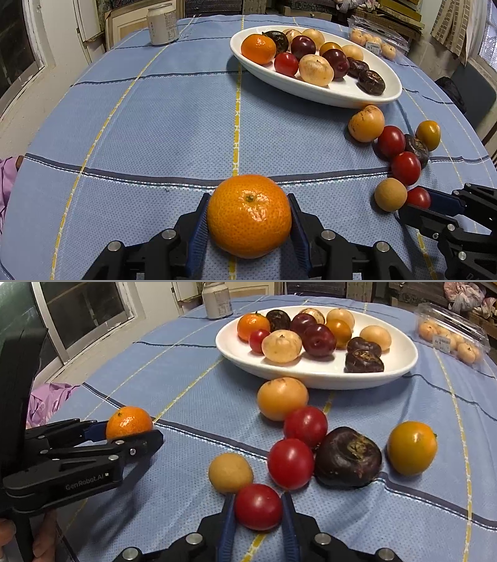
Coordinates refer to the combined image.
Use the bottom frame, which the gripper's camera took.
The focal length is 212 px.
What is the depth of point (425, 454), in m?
0.104
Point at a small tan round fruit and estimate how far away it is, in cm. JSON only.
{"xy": [230, 472], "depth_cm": 12.6}
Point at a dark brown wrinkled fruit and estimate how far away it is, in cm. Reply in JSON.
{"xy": [348, 457], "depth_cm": 12.1}
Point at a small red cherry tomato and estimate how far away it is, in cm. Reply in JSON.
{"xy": [258, 506], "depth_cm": 10.8}
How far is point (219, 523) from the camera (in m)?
0.091
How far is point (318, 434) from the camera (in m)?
0.138
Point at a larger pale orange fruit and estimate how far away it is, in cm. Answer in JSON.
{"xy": [282, 398], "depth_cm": 15.2}
